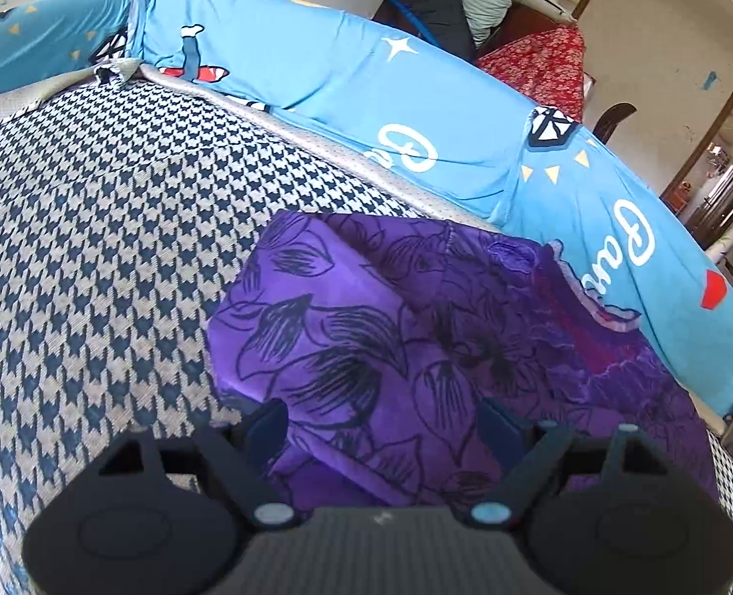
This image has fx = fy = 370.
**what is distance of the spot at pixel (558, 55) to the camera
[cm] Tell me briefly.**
Close to 93.6 centimeters.

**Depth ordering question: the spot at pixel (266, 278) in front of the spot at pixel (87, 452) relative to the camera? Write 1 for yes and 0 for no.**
0

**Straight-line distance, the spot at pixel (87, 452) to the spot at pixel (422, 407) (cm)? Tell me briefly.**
~20.5 centimeters

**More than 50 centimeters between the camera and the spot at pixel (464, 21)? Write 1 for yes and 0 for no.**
1

